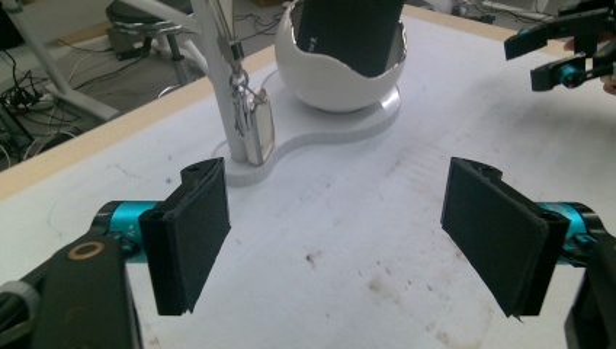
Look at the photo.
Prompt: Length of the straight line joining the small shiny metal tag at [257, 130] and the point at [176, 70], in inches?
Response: about 40.9 in

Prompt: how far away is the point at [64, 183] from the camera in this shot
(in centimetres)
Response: about 29.5 cm

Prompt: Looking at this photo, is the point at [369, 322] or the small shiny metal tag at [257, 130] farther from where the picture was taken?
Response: the small shiny metal tag at [257, 130]

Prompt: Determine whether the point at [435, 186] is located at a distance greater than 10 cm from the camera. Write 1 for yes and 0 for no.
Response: 1

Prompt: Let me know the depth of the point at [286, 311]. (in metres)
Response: about 0.210 m

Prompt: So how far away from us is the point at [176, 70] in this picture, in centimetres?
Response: about 115.1 cm

